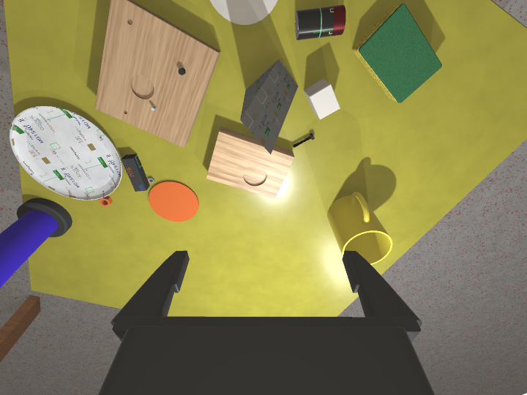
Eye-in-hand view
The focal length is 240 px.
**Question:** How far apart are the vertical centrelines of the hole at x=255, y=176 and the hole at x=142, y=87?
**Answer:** 0.22 m

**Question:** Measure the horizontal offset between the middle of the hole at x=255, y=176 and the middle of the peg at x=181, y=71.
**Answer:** 0.20 m

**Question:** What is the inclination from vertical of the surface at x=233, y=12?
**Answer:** 90 deg

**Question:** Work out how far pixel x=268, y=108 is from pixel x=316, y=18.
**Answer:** 0.14 m

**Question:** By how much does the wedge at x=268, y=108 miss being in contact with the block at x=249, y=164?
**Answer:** 0.05 m

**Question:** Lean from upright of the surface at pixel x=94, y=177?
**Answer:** 90 deg

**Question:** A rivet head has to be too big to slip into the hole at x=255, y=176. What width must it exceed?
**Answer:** 0.04 m

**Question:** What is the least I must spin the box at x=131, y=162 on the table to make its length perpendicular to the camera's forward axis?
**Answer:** 85 deg

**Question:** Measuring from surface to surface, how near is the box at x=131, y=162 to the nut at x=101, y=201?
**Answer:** 0.07 m

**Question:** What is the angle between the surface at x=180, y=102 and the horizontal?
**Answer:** 0 deg

